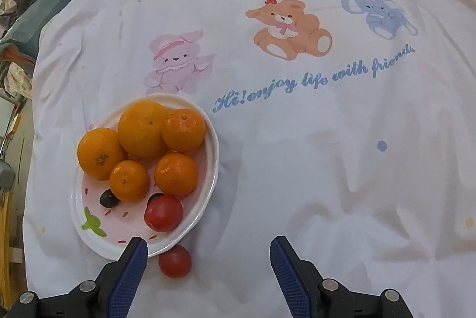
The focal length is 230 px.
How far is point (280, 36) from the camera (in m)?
0.238
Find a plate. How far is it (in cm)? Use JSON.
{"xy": [116, 226], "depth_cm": 24.4}
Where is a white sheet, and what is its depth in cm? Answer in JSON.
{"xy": [343, 210], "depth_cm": 16.7}
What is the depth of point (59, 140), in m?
0.308
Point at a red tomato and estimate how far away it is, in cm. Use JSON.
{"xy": [175, 260], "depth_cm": 19.5}
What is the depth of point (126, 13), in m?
0.348
